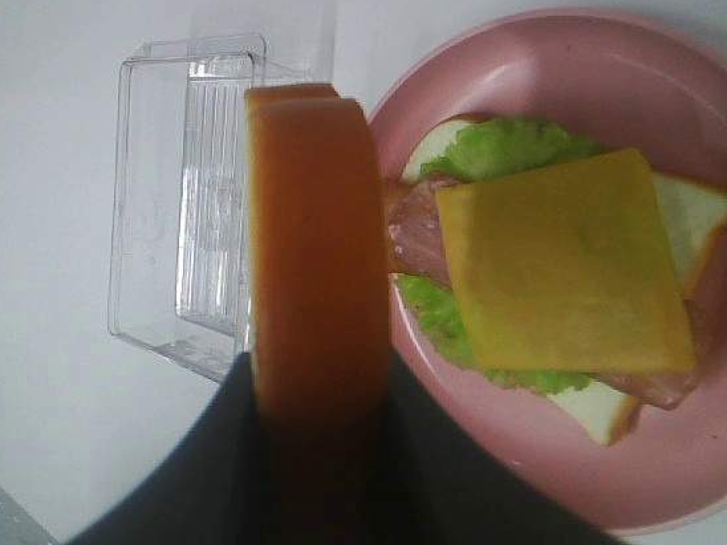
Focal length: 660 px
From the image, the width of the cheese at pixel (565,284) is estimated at 8.2 cm.
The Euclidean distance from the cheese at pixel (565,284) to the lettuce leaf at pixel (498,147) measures 6.3 cm.
